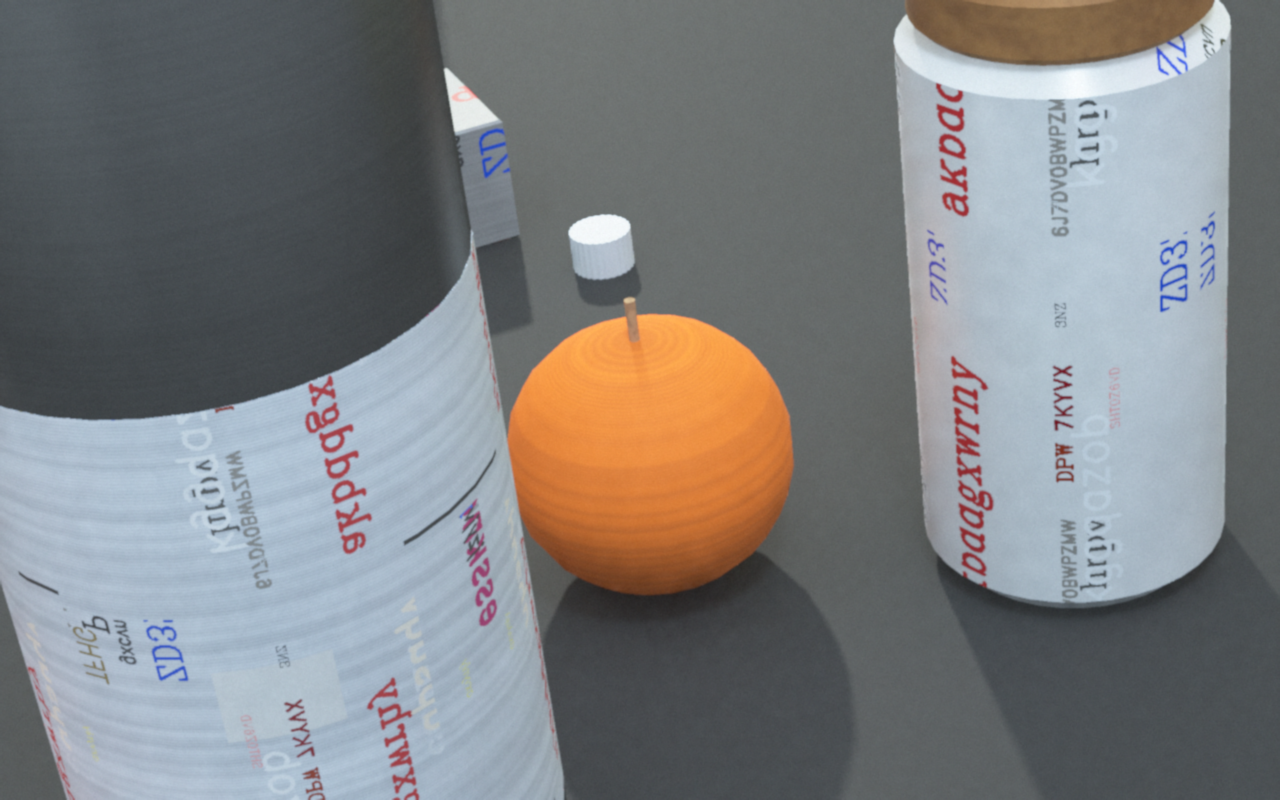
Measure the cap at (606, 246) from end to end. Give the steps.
Real size: about 1.8 cm
Opposite edges: (571, 251), (631, 243)
Size in pixels = sqrt((631 - 571)^2 + (251 - 243)^2) = 61 px
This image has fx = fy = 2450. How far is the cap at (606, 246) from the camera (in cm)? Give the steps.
Depth = focal length * real size / size in pixels = 2450 * 1.8 / 61 = 72.3 cm
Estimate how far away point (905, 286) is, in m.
0.68
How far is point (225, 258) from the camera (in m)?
0.35
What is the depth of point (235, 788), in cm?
39.4
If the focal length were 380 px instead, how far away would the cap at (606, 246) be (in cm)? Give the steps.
Depth = focal length * real size / size in pixels = 380 * 1.8 / 61 = 11.2 cm
